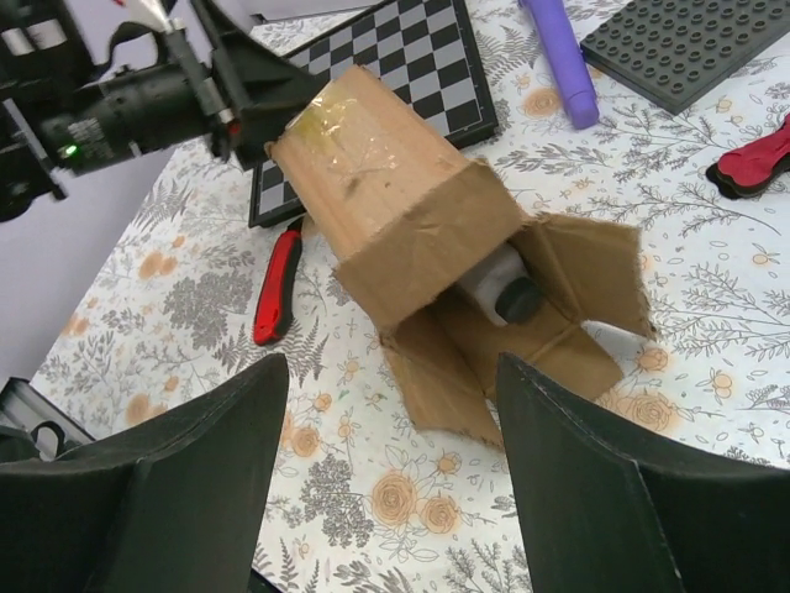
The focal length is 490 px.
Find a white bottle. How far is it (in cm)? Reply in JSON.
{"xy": [498, 283], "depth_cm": 36.4}
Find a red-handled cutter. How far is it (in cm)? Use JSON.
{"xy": [275, 302], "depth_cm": 51.7}
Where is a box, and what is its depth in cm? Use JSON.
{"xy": [410, 213], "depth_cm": 27.4}
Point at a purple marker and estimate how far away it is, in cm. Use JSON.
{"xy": [556, 31], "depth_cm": 48.6}
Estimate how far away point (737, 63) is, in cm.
41.0
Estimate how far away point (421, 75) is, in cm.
56.8
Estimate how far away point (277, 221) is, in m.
0.59
